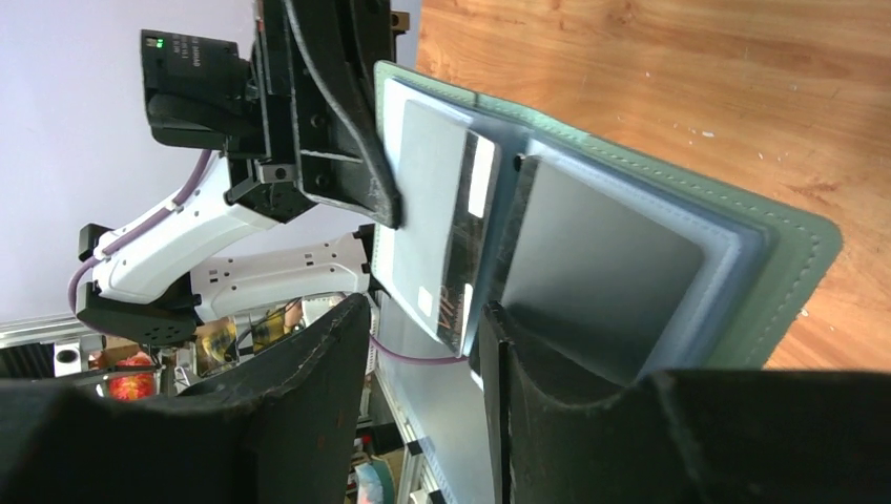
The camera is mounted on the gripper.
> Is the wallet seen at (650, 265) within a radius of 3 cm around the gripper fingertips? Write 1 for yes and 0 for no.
0
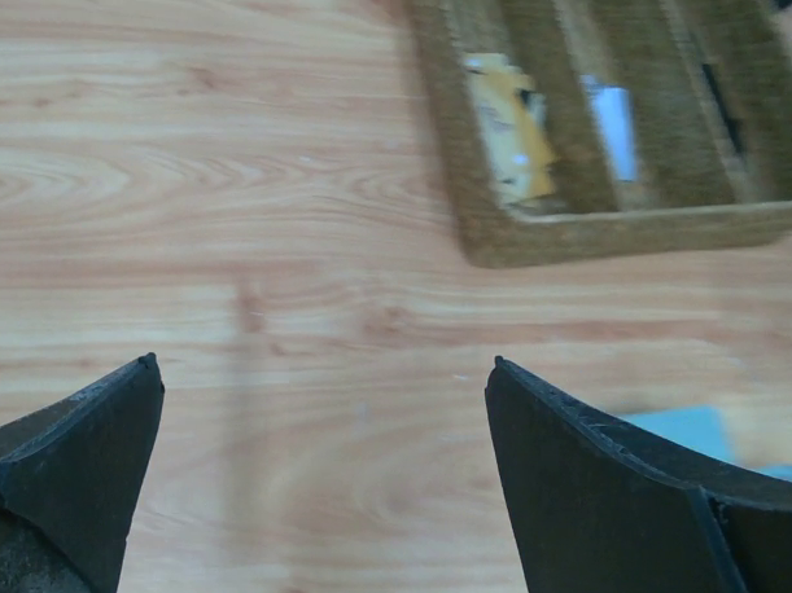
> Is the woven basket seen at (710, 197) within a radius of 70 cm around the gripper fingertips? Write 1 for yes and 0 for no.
1
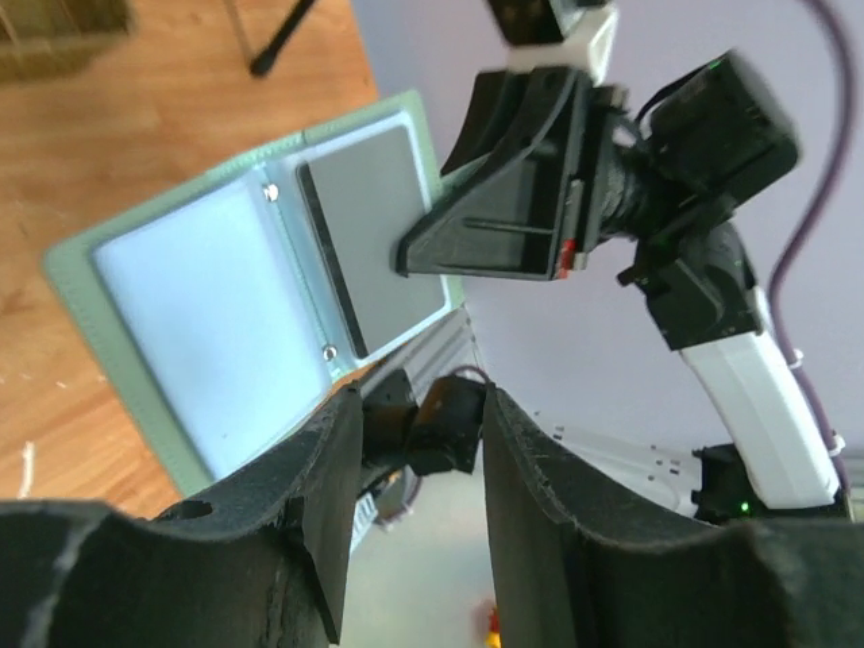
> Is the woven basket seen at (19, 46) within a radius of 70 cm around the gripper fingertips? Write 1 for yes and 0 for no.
1
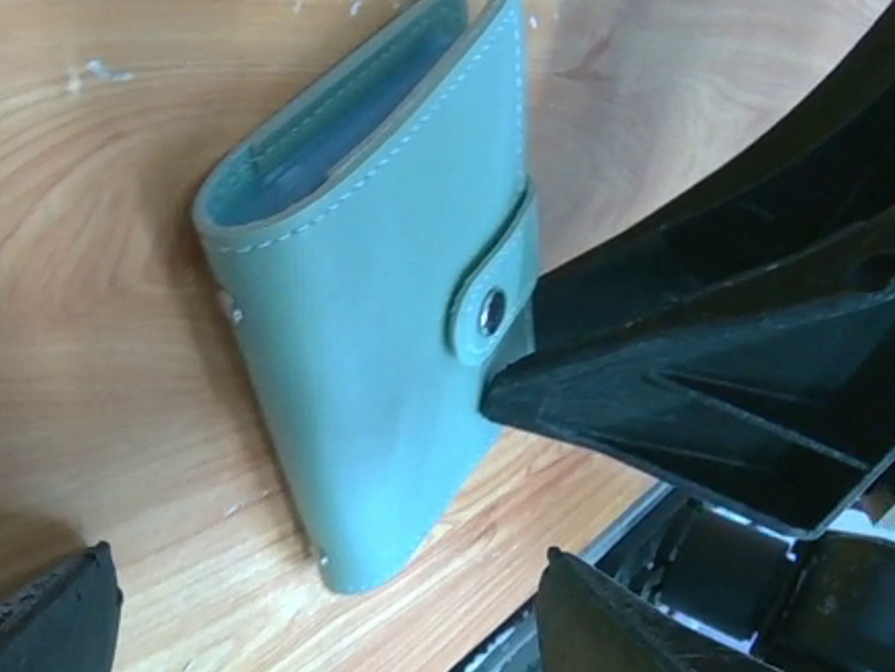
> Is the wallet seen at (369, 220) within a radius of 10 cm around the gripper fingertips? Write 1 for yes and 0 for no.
1
